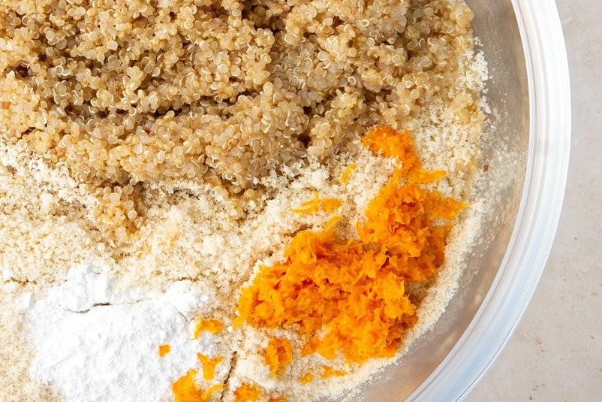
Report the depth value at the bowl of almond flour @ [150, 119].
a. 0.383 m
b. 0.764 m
a.
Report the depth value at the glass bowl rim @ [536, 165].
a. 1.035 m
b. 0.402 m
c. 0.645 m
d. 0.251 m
b.
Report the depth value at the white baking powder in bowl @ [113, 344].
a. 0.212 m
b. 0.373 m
b.
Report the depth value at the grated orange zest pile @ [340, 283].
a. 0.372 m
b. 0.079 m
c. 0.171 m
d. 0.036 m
a.
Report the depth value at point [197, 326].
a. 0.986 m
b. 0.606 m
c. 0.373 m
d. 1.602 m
c.
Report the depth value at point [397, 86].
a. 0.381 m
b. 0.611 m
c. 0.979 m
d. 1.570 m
a.
